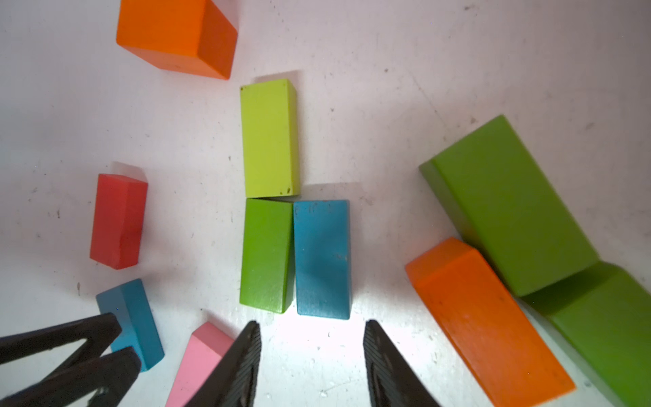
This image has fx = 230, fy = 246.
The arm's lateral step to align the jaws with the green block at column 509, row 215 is 7.4 cm right.
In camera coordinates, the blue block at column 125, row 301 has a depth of 16.2 cm.
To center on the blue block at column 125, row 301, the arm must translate left.
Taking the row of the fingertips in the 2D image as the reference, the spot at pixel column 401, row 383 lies below it.
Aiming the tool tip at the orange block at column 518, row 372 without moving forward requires 8.0 cm right and 0.8 cm down.
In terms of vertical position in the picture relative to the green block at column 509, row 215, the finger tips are further down.
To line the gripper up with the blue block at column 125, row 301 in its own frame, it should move 13.5 cm left and 4.3 cm down.
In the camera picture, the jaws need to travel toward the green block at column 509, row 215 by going up.
